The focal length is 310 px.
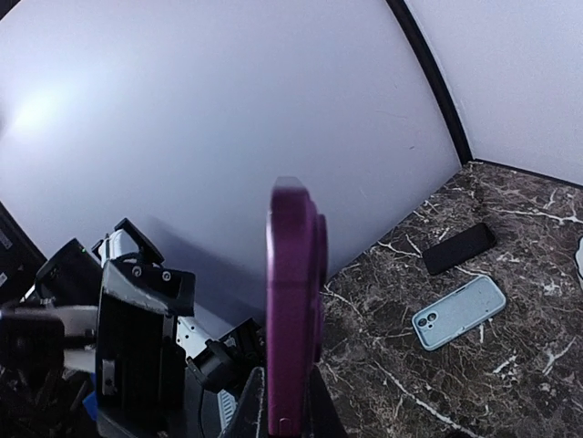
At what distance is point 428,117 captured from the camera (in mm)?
718

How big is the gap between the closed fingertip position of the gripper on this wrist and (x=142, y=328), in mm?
150

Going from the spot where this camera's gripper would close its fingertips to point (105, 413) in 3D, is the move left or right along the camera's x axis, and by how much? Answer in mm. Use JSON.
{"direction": "left", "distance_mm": 119}

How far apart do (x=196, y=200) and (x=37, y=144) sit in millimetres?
366

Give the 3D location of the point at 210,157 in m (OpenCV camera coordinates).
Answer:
(-0.144, -0.124, 0.602)

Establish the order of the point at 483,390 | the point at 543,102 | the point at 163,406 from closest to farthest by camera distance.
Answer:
the point at 163,406 → the point at 483,390 → the point at 543,102

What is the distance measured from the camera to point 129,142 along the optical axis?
54.7 centimetres

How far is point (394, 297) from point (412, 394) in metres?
0.20

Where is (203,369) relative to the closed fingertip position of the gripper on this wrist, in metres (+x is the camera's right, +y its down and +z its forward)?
(-0.129, 0.189, 0.362)

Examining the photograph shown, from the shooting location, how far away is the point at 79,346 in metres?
0.18

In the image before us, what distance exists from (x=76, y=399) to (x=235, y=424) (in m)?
3.53

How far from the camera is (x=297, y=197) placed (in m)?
0.06

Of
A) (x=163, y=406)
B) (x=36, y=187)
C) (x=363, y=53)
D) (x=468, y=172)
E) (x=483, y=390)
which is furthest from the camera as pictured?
(x=468, y=172)

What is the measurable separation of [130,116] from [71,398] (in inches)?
132.73

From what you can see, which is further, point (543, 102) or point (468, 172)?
point (468, 172)

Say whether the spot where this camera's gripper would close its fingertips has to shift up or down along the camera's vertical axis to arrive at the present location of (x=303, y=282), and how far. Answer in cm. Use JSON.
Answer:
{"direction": "up", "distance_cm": 4.1}

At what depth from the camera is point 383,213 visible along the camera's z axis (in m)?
0.75

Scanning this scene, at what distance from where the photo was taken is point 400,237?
66.5 centimetres

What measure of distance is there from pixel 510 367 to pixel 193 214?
0.62m

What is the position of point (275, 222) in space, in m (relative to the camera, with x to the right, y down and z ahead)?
(-0.001, 0.000, 0.058)

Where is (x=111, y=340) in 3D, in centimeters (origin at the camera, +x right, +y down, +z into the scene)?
(-11.7, 8.2, 18.0)

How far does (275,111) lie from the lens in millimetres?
612

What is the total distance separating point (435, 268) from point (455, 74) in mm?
467

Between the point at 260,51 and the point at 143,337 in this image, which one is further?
the point at 260,51

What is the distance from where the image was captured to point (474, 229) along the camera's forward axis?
0.54 metres

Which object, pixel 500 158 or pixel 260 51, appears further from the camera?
pixel 500 158

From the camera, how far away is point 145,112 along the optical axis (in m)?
0.54
